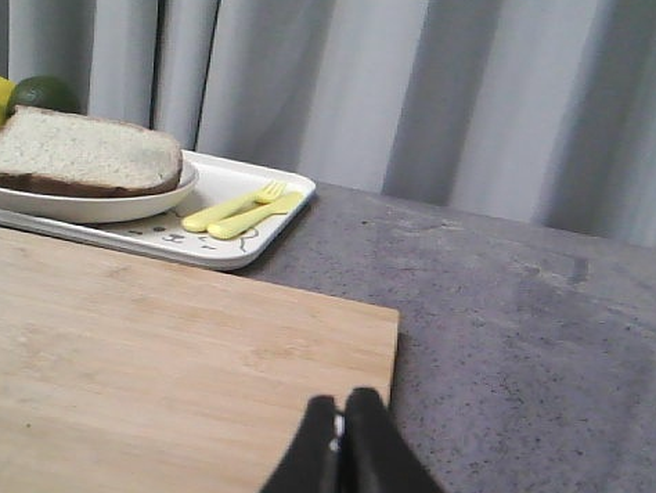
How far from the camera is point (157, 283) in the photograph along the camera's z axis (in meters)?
0.411

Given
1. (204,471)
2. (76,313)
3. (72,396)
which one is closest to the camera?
(204,471)

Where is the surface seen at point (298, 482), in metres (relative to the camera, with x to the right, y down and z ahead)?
(-0.004, 0.029, 0.083)

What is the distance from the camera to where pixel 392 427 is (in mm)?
98

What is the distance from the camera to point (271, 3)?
73.6 centimetres

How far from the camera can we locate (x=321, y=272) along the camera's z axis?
0.516m

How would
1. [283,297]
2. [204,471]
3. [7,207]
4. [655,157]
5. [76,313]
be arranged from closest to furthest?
[204,471] < [76,313] < [283,297] < [7,207] < [655,157]

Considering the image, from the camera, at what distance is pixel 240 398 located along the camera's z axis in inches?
12.21

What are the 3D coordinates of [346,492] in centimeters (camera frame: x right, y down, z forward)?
(0.2, 3.2, 8.9)

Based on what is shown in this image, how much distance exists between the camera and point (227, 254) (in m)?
0.509

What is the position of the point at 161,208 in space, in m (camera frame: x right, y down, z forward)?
(-0.130, -0.030, 0.534)

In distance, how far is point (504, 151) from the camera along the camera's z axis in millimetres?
759

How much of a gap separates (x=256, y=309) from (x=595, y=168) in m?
0.492

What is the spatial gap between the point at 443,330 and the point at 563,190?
36.0 centimetres

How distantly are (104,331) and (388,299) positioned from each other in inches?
8.18

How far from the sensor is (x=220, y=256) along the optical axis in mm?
504

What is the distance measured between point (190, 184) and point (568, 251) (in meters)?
0.365

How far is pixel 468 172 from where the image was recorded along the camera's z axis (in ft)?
2.614

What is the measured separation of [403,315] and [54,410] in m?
0.247

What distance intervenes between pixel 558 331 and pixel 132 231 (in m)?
0.323

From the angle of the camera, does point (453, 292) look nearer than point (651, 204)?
Yes

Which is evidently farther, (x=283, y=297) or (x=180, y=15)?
(x=180, y=15)
